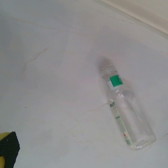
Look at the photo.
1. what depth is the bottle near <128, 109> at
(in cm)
38.1
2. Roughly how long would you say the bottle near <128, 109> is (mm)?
246
